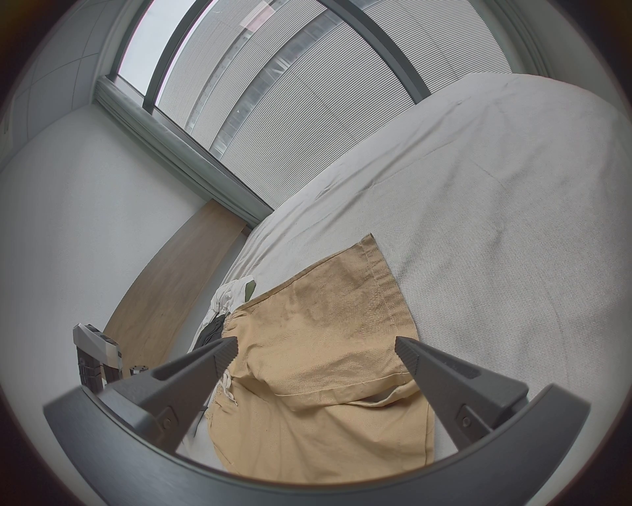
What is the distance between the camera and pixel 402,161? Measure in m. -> 0.373 metres.
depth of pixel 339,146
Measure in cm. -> 102.4 centimetres.
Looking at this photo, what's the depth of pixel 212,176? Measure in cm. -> 112.9 centimetres.
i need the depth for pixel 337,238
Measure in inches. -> 14.7 inches.
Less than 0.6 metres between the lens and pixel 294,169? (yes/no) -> No.
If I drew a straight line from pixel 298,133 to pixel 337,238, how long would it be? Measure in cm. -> 102.4 centimetres.
